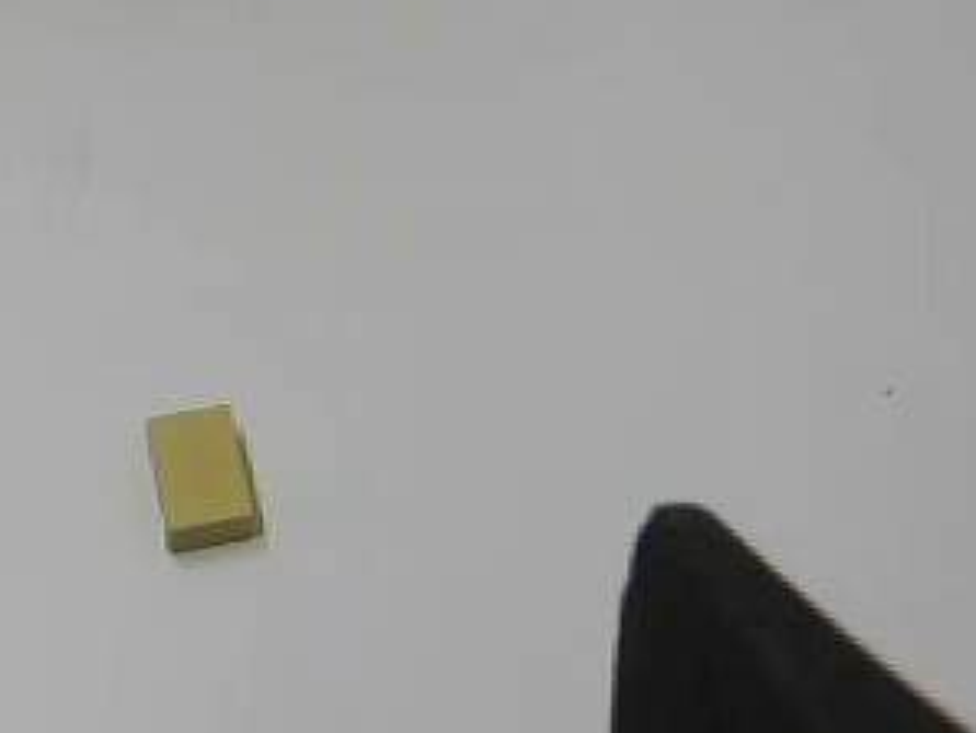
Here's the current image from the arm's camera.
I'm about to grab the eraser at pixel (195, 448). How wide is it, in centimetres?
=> About 2.1cm
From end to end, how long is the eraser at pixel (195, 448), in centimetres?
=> About 3.2cm
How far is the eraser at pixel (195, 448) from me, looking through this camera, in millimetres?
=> About 380mm
